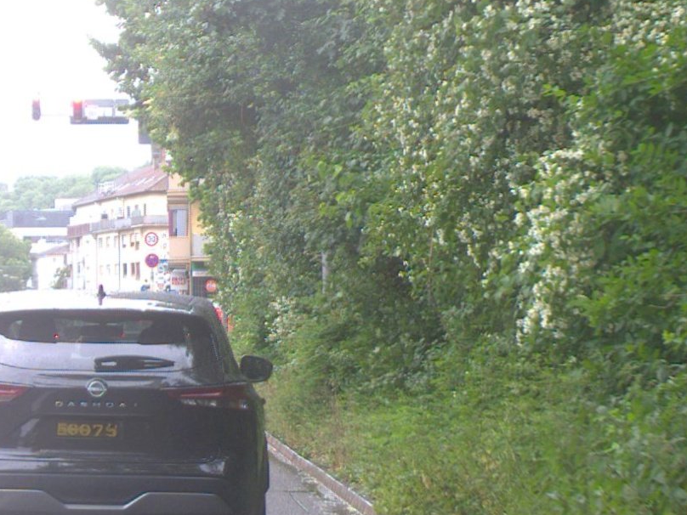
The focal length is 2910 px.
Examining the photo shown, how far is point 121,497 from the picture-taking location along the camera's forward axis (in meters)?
14.3

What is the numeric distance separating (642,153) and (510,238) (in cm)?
254

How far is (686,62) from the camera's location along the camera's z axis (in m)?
13.6

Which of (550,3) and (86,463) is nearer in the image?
(86,463)

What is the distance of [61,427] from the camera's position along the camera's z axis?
14.0m

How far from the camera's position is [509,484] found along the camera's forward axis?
54.2 ft

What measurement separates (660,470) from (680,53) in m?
3.31

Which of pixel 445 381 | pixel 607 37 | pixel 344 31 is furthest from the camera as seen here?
pixel 344 31

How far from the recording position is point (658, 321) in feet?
42.8

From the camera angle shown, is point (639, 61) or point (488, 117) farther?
point (488, 117)

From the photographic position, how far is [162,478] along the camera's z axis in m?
14.4

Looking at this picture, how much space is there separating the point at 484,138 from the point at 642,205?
1699 mm

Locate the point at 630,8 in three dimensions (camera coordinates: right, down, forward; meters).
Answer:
(1.53, -1.32, 15.66)

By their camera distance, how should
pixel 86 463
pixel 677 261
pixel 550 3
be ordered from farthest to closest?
pixel 550 3 > pixel 86 463 > pixel 677 261

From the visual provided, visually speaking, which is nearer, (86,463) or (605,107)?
(86,463)

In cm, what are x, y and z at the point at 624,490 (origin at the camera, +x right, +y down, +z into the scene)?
(112, 92, 1166)

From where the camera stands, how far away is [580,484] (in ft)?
46.9

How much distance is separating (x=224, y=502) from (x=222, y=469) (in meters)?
0.17

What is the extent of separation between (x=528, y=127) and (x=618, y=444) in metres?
2.28

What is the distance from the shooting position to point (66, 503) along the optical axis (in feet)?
46.9

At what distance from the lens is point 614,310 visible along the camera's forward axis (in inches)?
506

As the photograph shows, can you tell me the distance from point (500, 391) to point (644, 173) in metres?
6.17

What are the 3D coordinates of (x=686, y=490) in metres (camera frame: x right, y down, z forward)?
(1.31, 0.89, 11.20)
